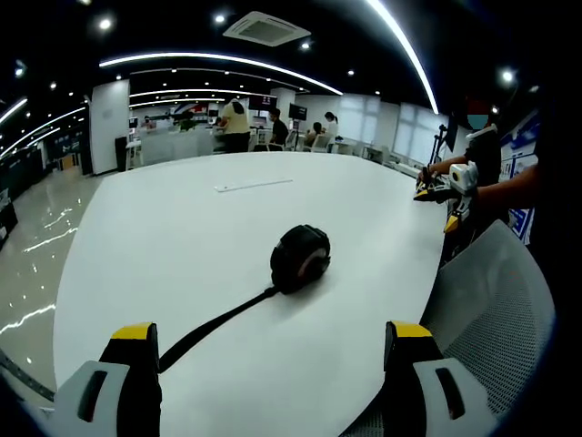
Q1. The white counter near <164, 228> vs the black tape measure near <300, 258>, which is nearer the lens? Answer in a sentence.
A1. In the depth comparison of the white counter near <164, 228> and the black tape measure near <300, 258>, the closer one is the black tape measure.

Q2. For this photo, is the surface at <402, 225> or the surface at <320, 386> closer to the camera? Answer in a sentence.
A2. From the camera's viewpoint, the closer of the surface at <402, 225> and the surface at <320, 386> is the surface at <320, 386>.

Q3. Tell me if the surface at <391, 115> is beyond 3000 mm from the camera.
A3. Yes

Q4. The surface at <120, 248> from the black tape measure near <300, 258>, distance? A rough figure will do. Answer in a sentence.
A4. distance from the surface at <120, 248> to the black tape measure near <300, 258> is roughly 343 mm

